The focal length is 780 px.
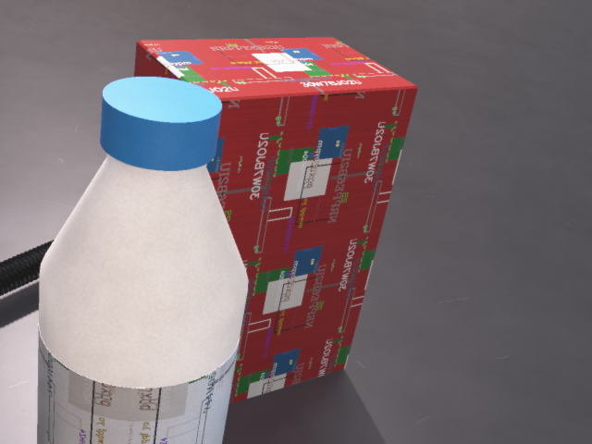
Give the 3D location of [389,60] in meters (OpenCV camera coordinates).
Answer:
(0.105, -0.180, 0.872)

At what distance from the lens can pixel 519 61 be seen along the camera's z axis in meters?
0.96

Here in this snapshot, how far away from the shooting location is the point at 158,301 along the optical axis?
0.653 ft

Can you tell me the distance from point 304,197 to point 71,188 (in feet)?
0.79

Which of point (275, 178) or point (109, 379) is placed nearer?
point (109, 379)

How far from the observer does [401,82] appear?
0.32 meters

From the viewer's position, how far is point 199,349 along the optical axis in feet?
0.69

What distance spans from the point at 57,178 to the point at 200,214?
0.34 m

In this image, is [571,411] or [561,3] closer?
[571,411]

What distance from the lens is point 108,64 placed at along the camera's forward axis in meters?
0.71

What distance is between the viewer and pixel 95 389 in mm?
208

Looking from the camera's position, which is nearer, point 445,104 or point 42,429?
point 42,429

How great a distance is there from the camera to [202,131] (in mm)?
192

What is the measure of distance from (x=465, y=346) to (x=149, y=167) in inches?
11.07

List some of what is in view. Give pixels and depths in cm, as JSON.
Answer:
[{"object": "bottle", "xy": [142, 282], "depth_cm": 19.8}]

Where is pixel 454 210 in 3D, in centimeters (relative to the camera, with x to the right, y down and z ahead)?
(11.6, -0.8, 57.2)

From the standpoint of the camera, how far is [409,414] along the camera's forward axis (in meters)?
0.37

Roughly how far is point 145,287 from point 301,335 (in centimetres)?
17.0
